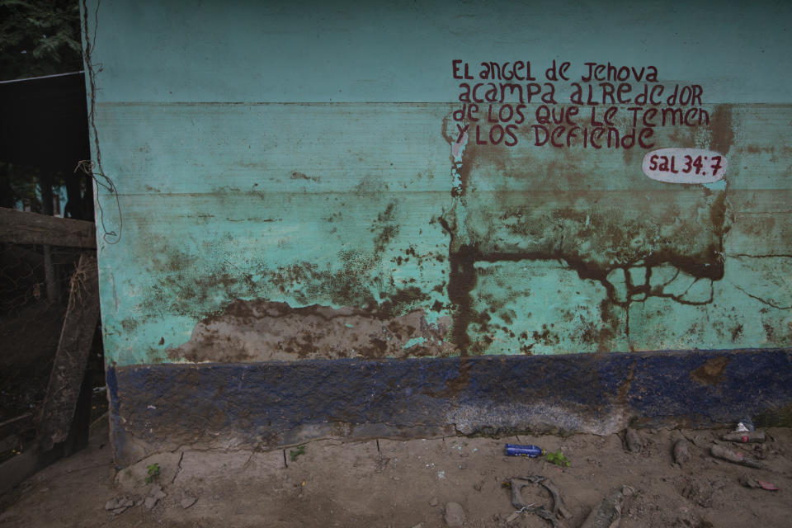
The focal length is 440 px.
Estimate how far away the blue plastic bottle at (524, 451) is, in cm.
273.2
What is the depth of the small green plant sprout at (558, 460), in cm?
270.5
